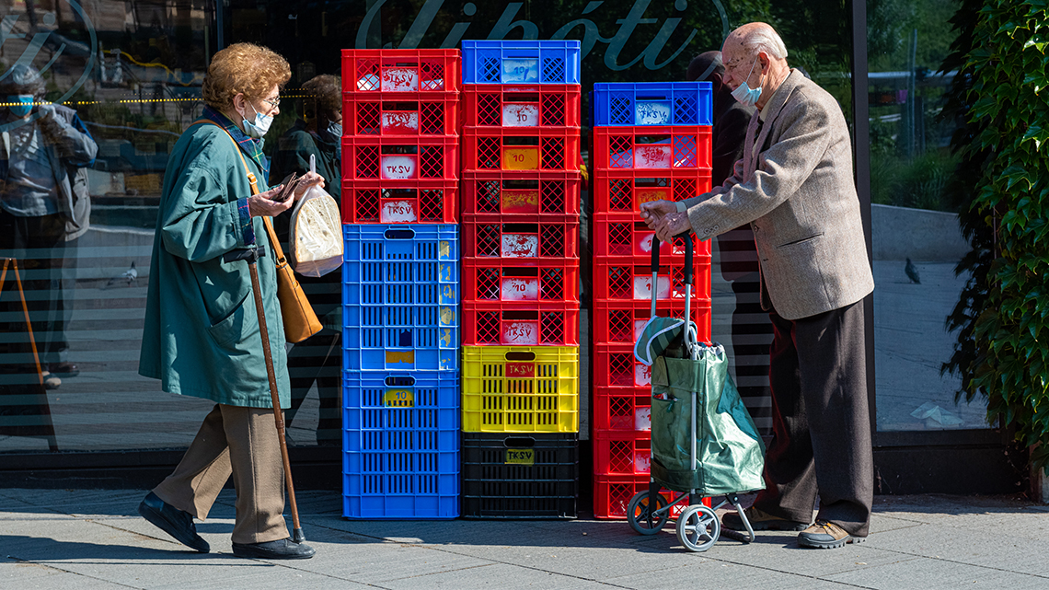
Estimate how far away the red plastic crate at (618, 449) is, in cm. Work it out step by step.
Opposite edges: (592, 451), (650, 451)
Actual span ≈ 26.8 cm
Span in pixels = 650 − 592 = 58 px
Focal length ≈ 2210 px
Distance = focal length × actual span / span in pixels = 2210 × 26.8 / 58 = 1021.2 cm
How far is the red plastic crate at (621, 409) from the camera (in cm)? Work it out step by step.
Opposite edges: (593, 408), (650, 408)
Actual span ≈ 26.4 cm
Span in pixels = 650 − 593 = 57 px
Distance = focal length × actual span / span in pixels = 2210 × 26.4 / 57 = 1023.6 cm
